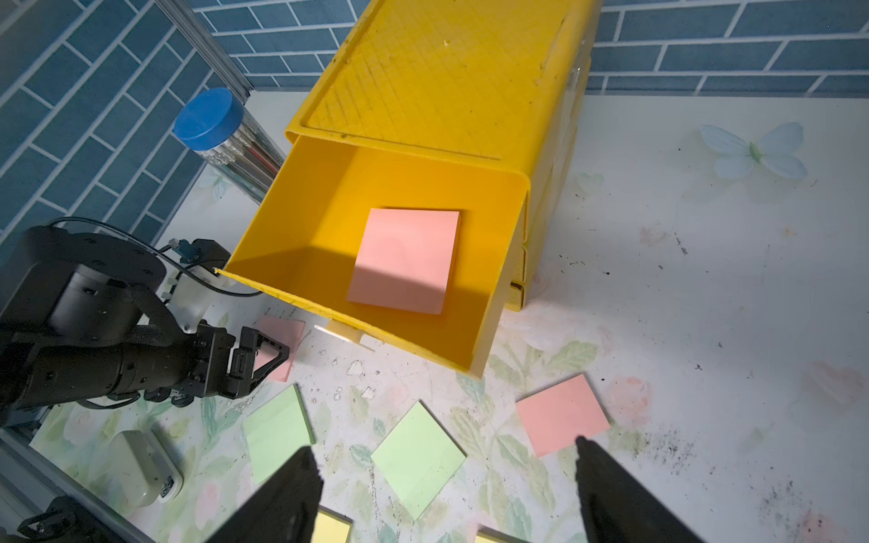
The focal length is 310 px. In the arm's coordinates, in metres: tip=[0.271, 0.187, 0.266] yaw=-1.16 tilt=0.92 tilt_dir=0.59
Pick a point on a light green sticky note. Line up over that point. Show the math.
Light green sticky note: at (417, 457)
Going straight down, the gripper lands at: (501, 443)
Gap right in the picture: about -0.090 m
Gap up in the picture: about -0.014 m
Picture right, in the arm's axes = (cos(yaw), sin(yaw)) = (cos(-1.16), sin(-1.16)) = (0.399, -0.917)
Picture up, in the arm's axes = (-sin(yaw), cos(yaw)) = (0.917, 0.399)
Move = gap right * picture right + gap up * picture up = -0.090 * (0.399, -0.917) + (-0.014) * (0.917, 0.399) = (-0.049, 0.077) m
New position = tip + move = (0.271, 0.187) + (-0.049, 0.077) = (0.222, 0.264) m
Length of the move = sqrt((-0.049)^2 + 0.077^2) = 0.091 m
Lined up already (within 0.02 m)? 0.091 >= 0.02, so no
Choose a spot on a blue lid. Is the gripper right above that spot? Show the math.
Blue lid: at (209, 117)
Going straight down, the gripper lands at: (501, 443)
Gap right in the picture: about -0.250 m
Gap up in the picture: about 0.266 m
Picture right, in the arm's axes = (cos(yaw), sin(yaw)) = (cos(-1.16), sin(-1.16)) = (0.399, -0.917)
Picture up, in the arm's axes = (-sin(yaw), cos(yaw)) = (0.917, 0.399)
Move = gap right * picture right + gap up * picture up = -0.250 * (0.399, -0.917) + 0.266 * (0.917, 0.399) = (0.144, 0.335) m
New position = tip + move = (0.271, 0.187) + (0.144, 0.335) = (0.415, 0.522) m
Length of the move = sqrt(0.144^2 + 0.335^2) = 0.365 m
Lined up (within 0.02 m)? 0.365 >= 0.02, so no
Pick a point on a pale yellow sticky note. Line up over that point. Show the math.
Pale yellow sticky note: at (330, 526)
Going straight down, the gripper lands at: (501, 443)
Gap right in the picture: about -0.185 m
Gap up in the picture: about -0.077 m
Picture right, in the arm's axes = (cos(yaw), sin(yaw)) = (cos(-1.16), sin(-1.16)) = (0.399, -0.917)
Picture up, in the arm's axes = (-sin(yaw), cos(yaw)) = (0.917, 0.399)
Move = gap right * picture right + gap up * picture up = -0.185 * (0.399, -0.917) + (-0.077) * (0.917, 0.399) = (-0.144, 0.139) m
New position = tip + move = (0.271, 0.187) + (-0.144, 0.139) = (0.127, 0.326) m
Length of the move = sqrt((-0.144)^2 + 0.139^2) = 0.200 m
Lined up already (within 0.02 m)? 0.200 >= 0.02, so no
